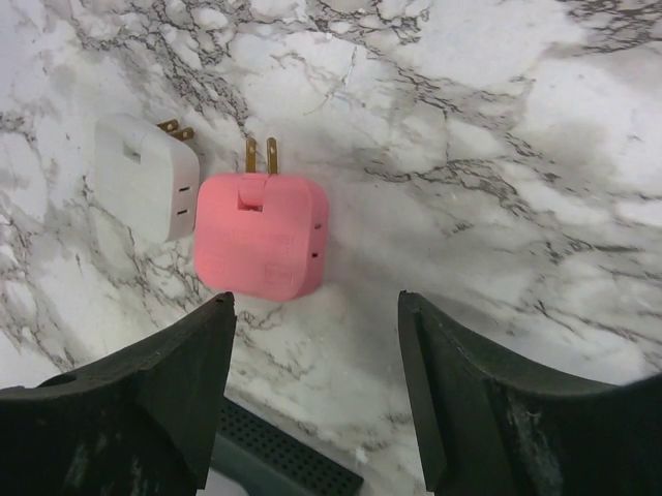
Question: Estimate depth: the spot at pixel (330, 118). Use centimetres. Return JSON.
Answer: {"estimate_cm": 18.4}

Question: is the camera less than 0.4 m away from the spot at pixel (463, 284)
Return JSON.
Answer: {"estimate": true}

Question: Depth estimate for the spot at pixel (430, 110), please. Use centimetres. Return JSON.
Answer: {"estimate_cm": 16.4}

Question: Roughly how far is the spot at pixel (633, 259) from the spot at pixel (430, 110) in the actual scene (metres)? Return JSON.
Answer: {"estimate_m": 0.091}

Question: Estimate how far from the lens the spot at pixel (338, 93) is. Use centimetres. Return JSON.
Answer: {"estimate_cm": 18.2}

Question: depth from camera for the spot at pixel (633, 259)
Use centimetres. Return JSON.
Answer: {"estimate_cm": 13.6}

